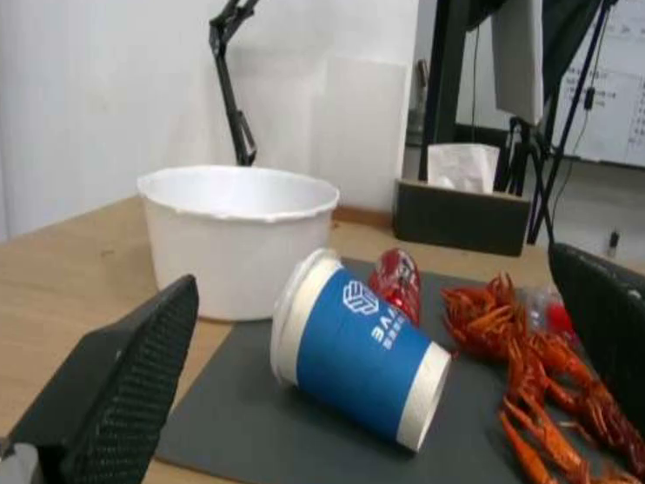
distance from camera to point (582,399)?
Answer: 34.1 centimetres
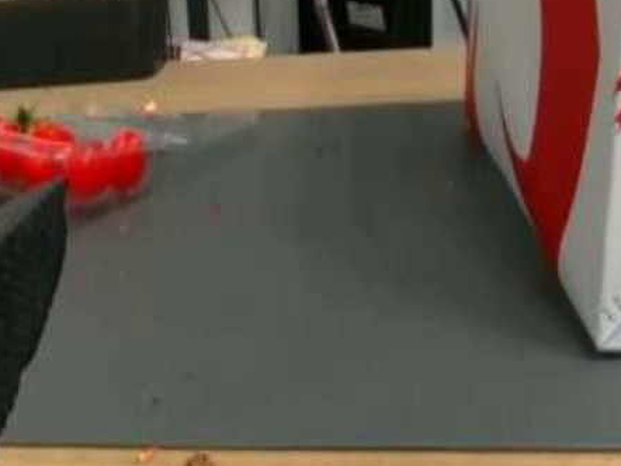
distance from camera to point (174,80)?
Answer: 76.3 centimetres
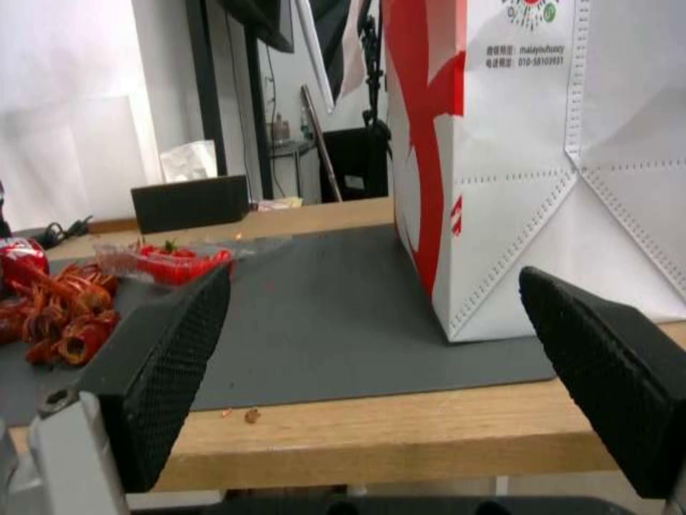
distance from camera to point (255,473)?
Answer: 19.2 centimetres
